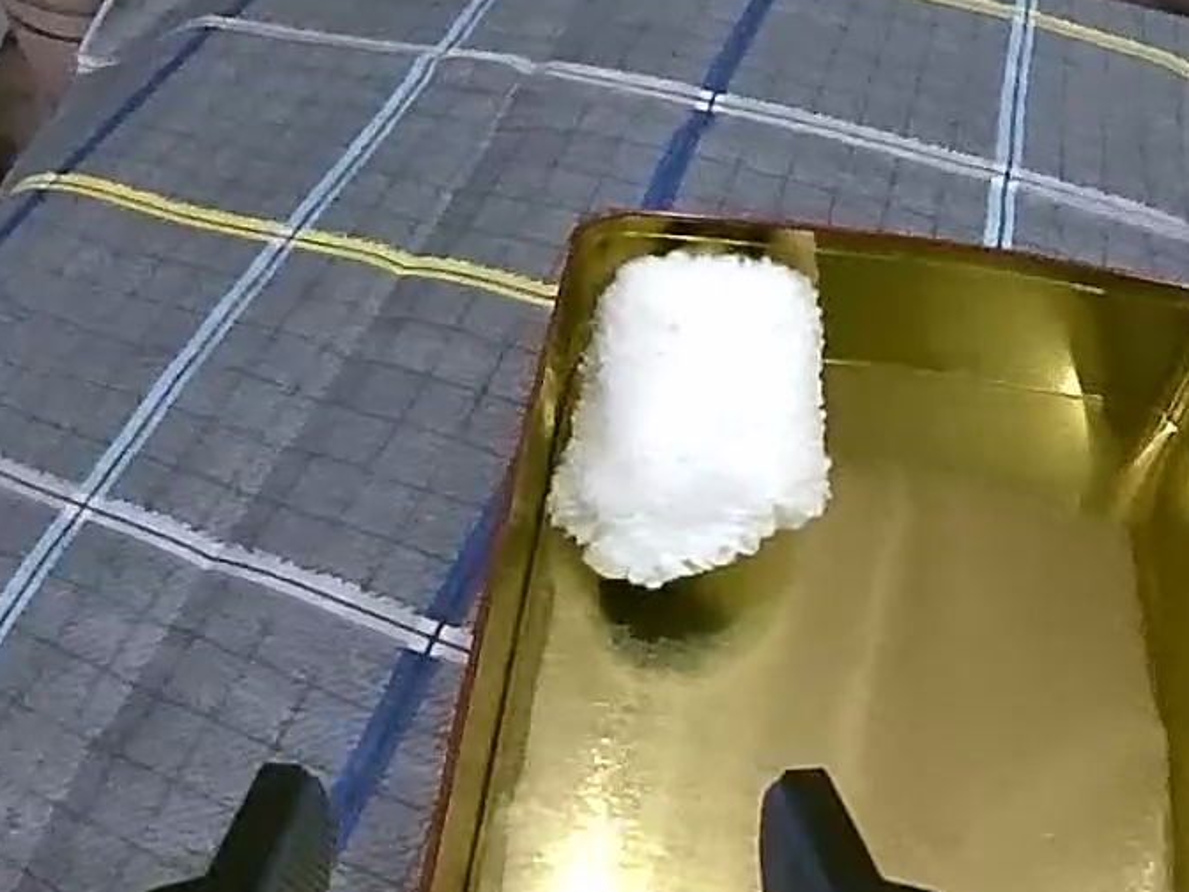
Question: Which direction, right or left, gets the gold tray at pixel (1055, 638) over to the fluffy white cloth at pixel (692, 453)?
Answer: left

Question: Is the fluffy white cloth at pixel (692, 453) more than 11 centimeters in width? Answer yes or no.
Answer: no

Question: On the screen, to get to the fluffy white cloth at pixel (692, 453), which vertical direction does the gold tray at pixel (1055, 638) need to take?
Answer: up

